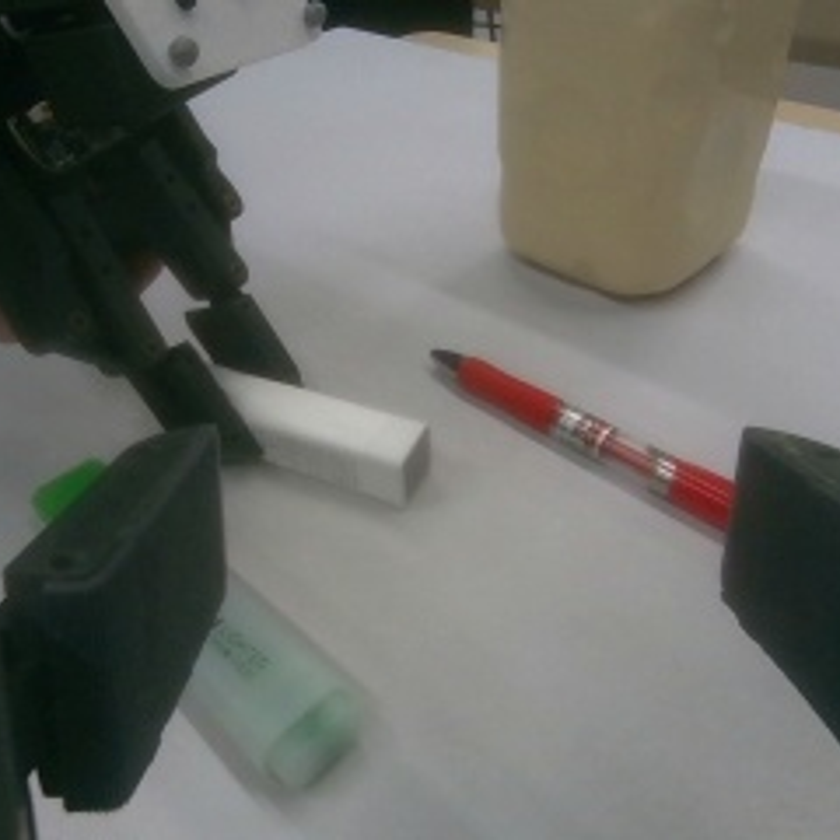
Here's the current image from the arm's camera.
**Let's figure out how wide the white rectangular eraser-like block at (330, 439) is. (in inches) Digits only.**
1.0

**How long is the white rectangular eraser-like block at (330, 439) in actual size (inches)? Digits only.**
2.3

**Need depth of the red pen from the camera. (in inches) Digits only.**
8.3

